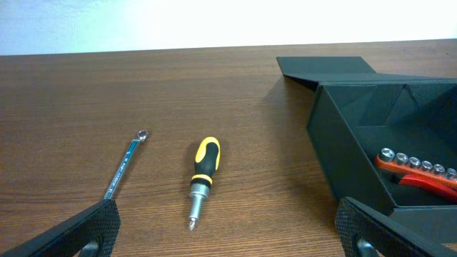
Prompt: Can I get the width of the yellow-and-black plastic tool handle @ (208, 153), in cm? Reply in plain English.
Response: Side to side, the width of the yellow-and-black plastic tool handle @ (208, 153) is about 2.9 cm.

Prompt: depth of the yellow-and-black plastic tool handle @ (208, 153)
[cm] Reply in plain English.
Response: The distance from the camera to the yellow-and-black plastic tool handle @ (208, 153) is 28.6 cm.

